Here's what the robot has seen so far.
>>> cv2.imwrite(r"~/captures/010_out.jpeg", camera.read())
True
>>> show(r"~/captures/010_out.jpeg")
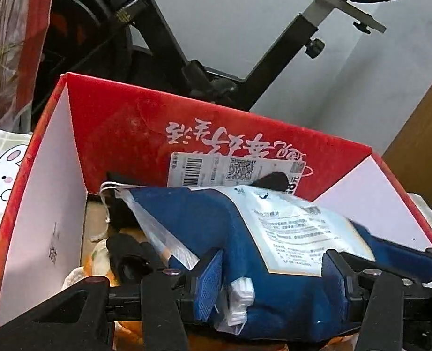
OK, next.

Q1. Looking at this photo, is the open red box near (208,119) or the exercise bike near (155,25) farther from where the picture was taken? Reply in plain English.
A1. The exercise bike, I'd say.

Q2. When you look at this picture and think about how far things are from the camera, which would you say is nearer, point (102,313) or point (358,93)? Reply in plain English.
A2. Point (102,313) is closer to the camera.

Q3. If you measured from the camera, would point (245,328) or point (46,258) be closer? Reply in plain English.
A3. Point (245,328), by the look of it.

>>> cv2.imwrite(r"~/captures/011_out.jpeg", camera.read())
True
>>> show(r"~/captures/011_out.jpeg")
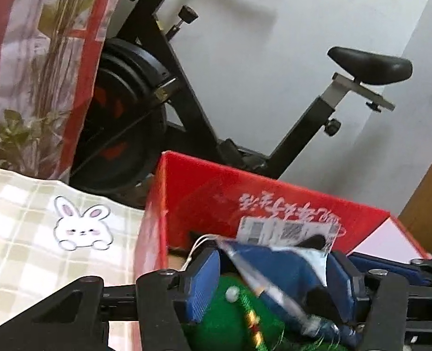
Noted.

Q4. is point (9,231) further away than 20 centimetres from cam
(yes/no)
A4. Yes.

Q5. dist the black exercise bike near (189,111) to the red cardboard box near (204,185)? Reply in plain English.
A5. roughly 68.4 centimetres

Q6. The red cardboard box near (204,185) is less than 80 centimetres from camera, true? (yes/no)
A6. Yes.

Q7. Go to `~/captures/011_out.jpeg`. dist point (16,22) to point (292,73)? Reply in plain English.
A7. Roughly 94.7 centimetres in a straight line.

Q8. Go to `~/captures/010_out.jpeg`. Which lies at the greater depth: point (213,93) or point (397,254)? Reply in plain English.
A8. It would be point (213,93).

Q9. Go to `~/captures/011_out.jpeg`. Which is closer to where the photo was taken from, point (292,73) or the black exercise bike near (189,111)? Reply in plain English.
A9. The black exercise bike near (189,111) is closest.

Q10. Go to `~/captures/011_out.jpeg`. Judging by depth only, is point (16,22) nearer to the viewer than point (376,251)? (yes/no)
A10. No.

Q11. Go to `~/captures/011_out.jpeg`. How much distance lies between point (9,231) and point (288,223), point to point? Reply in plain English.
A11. roughly 31.7 centimetres

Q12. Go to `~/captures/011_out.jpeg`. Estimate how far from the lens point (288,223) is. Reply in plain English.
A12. The camera is 39.9 centimetres from point (288,223).

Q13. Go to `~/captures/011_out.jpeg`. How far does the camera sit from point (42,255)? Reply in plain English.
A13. Depth: 32.5 centimetres.

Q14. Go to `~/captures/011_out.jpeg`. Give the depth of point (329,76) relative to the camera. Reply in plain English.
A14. Around 118.7 centimetres.

